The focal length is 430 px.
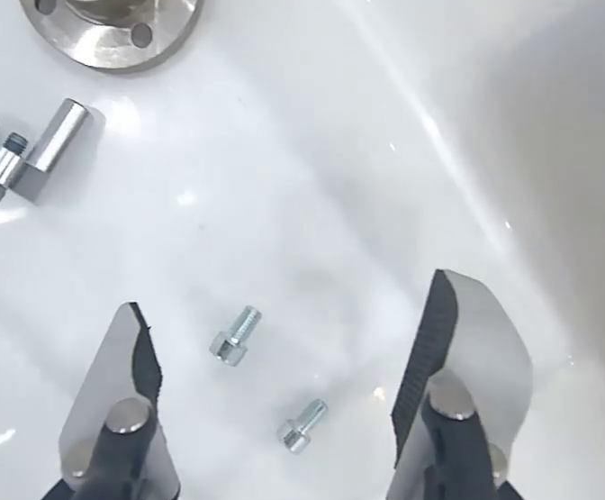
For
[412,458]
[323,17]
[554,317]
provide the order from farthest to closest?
[554,317], [323,17], [412,458]

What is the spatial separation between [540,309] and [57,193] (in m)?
0.191

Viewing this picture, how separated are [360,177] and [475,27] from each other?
0.215 feet

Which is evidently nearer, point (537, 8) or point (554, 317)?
point (537, 8)

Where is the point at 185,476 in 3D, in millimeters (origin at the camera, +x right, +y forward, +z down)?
(-52, 181, 100)

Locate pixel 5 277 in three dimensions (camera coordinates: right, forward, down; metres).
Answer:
(-0.112, 0.160, 0.012)

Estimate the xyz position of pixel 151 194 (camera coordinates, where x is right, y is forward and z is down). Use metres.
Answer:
(-0.055, 0.157, -0.018)

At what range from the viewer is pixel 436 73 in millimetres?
154

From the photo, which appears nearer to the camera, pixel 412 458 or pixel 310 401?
pixel 412 458

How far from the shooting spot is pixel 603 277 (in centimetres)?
17.1

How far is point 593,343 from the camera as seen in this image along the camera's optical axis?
0.176 metres

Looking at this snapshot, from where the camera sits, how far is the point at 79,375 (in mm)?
169

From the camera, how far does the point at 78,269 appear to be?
0.161m

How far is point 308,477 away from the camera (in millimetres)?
185

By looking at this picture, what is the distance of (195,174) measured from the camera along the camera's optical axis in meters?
0.157

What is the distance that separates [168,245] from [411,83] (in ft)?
0.345

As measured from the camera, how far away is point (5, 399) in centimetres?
16.9

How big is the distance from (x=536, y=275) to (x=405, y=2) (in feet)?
0.369

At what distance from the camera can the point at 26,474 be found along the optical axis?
6.95 inches

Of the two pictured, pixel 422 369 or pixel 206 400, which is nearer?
pixel 422 369

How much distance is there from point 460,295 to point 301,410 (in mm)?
103

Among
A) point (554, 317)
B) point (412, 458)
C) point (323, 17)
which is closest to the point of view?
point (412, 458)

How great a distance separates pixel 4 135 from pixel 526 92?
18.6 centimetres
